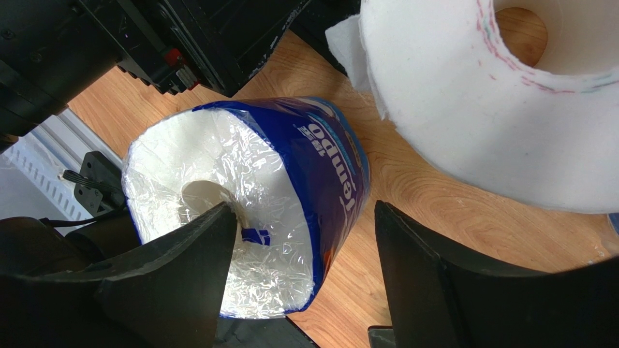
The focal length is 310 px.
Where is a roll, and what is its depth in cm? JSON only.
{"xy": [265, 155], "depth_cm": 12.2}
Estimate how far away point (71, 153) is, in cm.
34.3
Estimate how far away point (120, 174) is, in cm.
31.4
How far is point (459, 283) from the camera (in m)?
0.065
